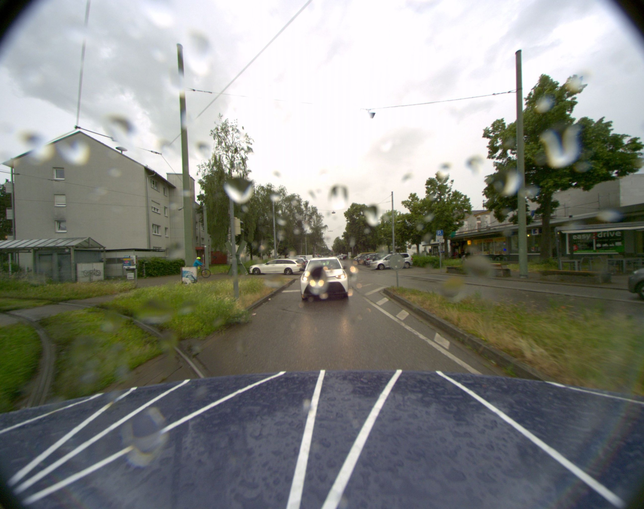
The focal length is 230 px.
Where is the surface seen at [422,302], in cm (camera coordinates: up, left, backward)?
(-130, -287, -650)

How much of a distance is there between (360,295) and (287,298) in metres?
3.04

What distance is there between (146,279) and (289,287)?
1275cm

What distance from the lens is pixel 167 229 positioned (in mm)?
29451

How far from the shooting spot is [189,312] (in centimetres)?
613

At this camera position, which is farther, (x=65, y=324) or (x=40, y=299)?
(x=40, y=299)

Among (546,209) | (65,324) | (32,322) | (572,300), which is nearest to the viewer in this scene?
(65,324)

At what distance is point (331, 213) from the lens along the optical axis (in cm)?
3487

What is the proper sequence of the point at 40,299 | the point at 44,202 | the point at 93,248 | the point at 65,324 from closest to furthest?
the point at 65,324 → the point at 40,299 → the point at 93,248 → the point at 44,202

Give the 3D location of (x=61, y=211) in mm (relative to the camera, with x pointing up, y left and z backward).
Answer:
(4564, 26222, -22646)

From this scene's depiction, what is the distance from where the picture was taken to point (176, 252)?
99.3ft

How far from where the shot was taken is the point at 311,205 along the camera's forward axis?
5578 centimetres

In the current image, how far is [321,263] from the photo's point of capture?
9230 mm

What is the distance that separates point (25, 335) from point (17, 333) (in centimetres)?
46

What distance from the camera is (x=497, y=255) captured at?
2761 centimetres

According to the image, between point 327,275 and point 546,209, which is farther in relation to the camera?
point 546,209

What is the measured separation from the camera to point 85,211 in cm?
2311

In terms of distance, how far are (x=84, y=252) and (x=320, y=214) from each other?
53.2 m

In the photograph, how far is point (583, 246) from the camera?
19.9m

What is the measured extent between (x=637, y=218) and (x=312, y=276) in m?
22.6

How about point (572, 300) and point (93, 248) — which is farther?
point (93, 248)

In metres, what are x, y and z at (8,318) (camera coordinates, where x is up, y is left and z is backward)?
(-2.01, 10.25, -7.36)

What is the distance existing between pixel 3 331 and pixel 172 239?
2855 cm
